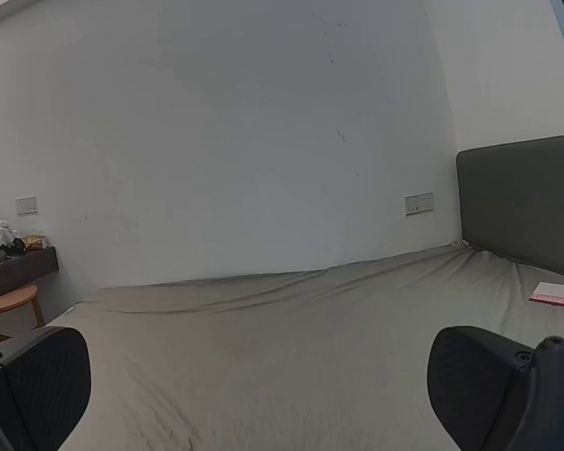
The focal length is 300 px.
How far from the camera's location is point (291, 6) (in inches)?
51.64

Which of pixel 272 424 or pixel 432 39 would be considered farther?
pixel 432 39

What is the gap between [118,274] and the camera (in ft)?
4.77

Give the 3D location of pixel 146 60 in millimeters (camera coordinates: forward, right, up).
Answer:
(1297, -702, 843)

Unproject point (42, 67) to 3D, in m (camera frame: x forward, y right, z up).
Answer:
(1.229, -1.413, 0.889)

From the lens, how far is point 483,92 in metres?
1.16

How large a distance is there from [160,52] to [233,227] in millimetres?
990

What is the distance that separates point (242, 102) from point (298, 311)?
0.99m

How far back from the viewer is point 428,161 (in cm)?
148.7

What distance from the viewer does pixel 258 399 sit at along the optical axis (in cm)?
62.4

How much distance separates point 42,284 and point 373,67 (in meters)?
2.27

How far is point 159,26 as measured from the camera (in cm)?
127.2

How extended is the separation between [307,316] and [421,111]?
1.21 m

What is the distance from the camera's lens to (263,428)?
20.81 inches

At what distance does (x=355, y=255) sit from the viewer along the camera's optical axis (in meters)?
1.52

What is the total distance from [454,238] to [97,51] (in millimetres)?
2271

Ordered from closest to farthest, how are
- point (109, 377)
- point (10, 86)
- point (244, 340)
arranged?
point (109, 377) → point (244, 340) → point (10, 86)

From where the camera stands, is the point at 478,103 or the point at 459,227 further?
the point at 459,227

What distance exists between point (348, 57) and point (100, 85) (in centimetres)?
134.0

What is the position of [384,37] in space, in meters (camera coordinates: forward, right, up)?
(1.373, 0.584, 1.003)

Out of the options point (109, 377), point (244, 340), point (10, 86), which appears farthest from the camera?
point (10, 86)

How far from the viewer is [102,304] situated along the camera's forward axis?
1208 mm

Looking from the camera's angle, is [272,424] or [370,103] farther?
[370,103]
